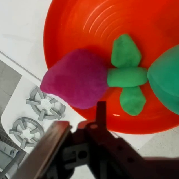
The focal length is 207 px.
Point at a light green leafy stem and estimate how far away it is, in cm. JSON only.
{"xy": [127, 77], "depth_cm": 20.8}
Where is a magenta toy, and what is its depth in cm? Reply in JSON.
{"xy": [79, 78], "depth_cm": 19.6}
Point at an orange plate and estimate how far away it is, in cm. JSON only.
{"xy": [156, 16], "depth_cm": 19.9}
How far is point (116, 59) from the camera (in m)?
0.209
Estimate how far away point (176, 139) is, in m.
1.204
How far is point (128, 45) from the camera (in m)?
0.204
